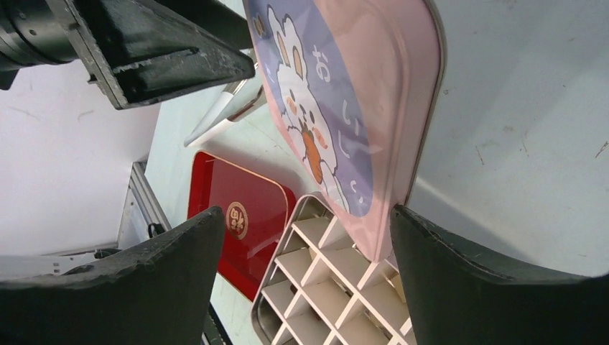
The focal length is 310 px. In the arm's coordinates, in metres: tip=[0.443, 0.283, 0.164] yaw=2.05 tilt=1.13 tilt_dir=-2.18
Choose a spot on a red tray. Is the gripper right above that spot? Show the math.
Red tray: at (256, 201)
Spot straight below the gripper: (342, 206)
Offset right in the image ~ -0.242 m
Offset up in the image ~ -0.007 m
Image right, in the arm's axes = (cos(yaw), sin(yaw)) = (cos(2.05), sin(2.05)) = (-0.461, 0.887)
Image up, in the arm's axes = (-sin(yaw), cos(yaw)) = (-0.887, -0.461)
Move = offset right * image right + offset up * image up = -0.242 * (-0.461, 0.887) + (-0.007) * (-0.887, -0.461) = (0.118, -0.211) m
New position = tip + move = (0.443, 0.283) + (0.118, -0.211) = (0.561, 0.072) m
Length of the move = sqrt(0.118**2 + (-0.211)**2) = 0.242 m
Lined up (within 0.02 m)? 0.242 >= 0.02, so no
